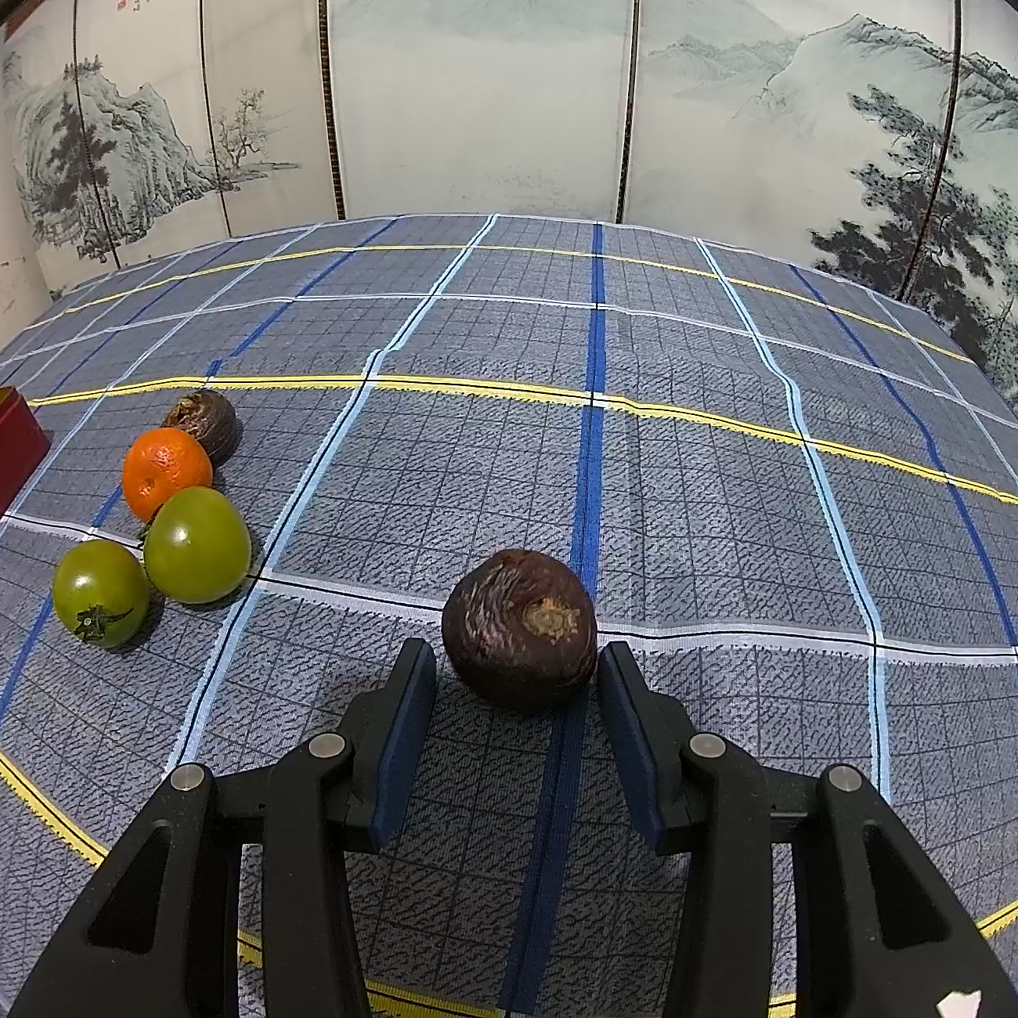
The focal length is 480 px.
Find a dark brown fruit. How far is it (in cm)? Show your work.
Position in the image: (519, 620)
Opposite edges: (466, 575), (578, 687)
Span in the image = sqrt((578 - 466)**2 + (687 - 575)**2) = 158 px
Actual span ~ 3.7 cm
Depth = focal length * actual span / span in the image = 480 * 3.7 / 158 = 11.2 cm
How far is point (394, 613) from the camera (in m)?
0.14
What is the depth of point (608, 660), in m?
0.10
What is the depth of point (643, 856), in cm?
9.1
